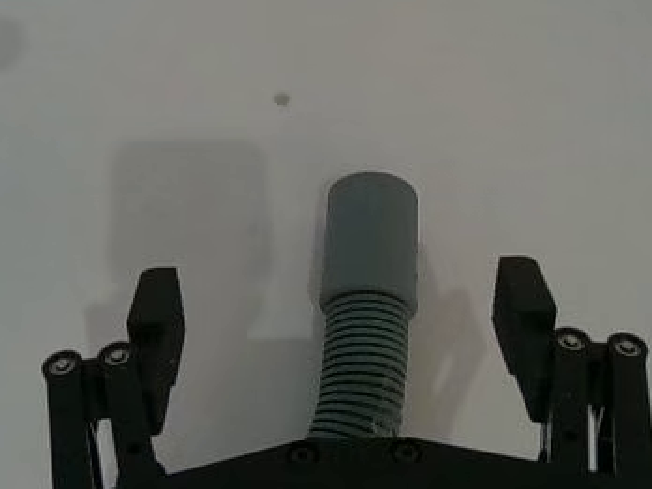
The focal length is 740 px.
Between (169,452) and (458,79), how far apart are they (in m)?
0.166

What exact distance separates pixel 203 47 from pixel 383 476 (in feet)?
0.649

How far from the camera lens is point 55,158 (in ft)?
0.805

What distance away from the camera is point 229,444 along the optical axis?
0.209 meters

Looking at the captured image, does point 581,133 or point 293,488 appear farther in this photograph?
point 581,133

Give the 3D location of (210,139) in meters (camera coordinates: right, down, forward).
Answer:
(-0.040, -0.037, 0.254)

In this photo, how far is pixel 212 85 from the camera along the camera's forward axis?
265 millimetres

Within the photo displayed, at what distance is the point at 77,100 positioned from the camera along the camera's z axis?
25.6cm

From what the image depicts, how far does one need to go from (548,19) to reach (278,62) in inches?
4.36

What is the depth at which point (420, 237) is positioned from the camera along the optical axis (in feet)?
0.799

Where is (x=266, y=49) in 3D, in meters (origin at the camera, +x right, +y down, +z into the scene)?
(-0.022, -0.074, 0.273)

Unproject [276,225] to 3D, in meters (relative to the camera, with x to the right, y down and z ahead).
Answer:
(-0.016, -0.006, 0.241)

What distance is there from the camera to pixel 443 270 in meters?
0.239

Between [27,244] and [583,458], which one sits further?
[27,244]

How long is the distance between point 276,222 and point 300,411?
0.062 metres

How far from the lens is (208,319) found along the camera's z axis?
225 millimetres

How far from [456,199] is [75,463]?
0.158 metres

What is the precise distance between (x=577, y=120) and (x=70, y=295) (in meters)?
0.187

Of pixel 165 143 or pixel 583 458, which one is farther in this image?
pixel 165 143

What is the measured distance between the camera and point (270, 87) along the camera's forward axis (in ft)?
0.873

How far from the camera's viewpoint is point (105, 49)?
267mm
